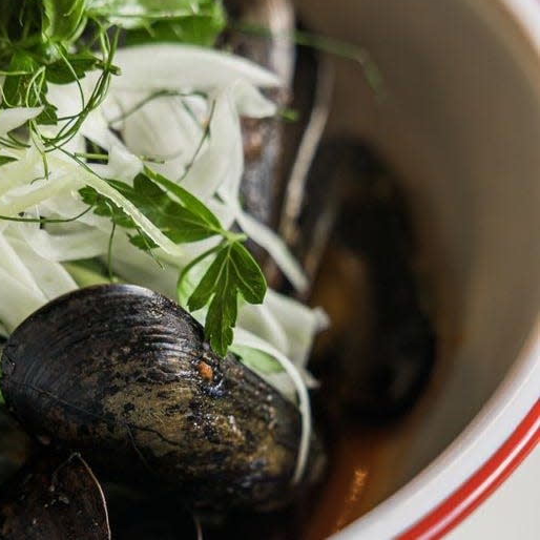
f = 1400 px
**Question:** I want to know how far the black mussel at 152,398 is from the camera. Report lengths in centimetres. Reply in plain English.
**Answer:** The camera sees the black mussel at 152,398 at a depth of 26.7 cm.

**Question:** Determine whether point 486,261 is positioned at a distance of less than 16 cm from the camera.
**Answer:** No

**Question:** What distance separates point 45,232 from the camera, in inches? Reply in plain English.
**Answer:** The camera is separated from point 45,232 by 11.3 in.

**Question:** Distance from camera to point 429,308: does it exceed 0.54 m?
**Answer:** No

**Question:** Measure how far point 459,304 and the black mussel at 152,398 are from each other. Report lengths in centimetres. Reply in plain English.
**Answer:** Measured point to point, point 459,304 and the black mussel at 152,398 are 11.2 cm apart.

